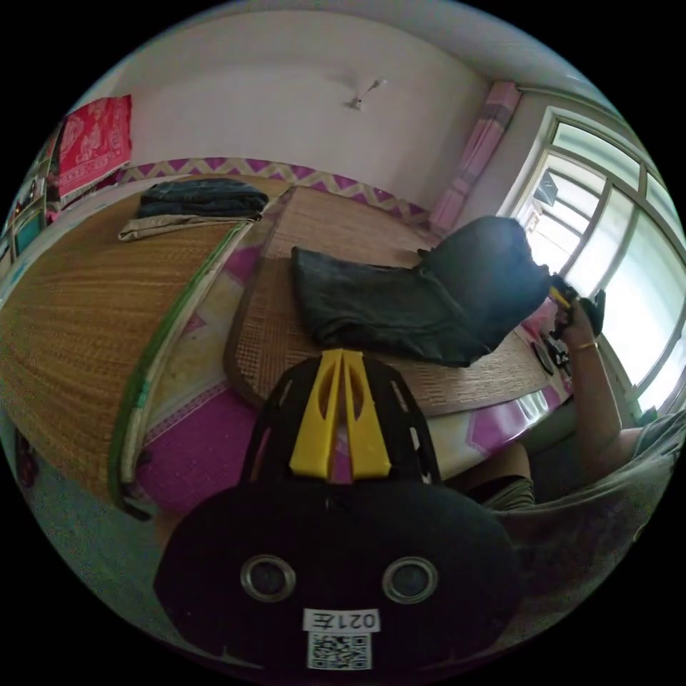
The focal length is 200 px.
Q: Does the camera see point <385, 186> from a shorter distance than point <394, 445>? Answer yes or no.
A: No.
Q: please estimate depth for point <261, 321>
A: Roughly 29.2 cm.
Q: If you measured from the camera, would point <383, 235> or point <400, 195> be closer?
A: Should be point <383, 235>.
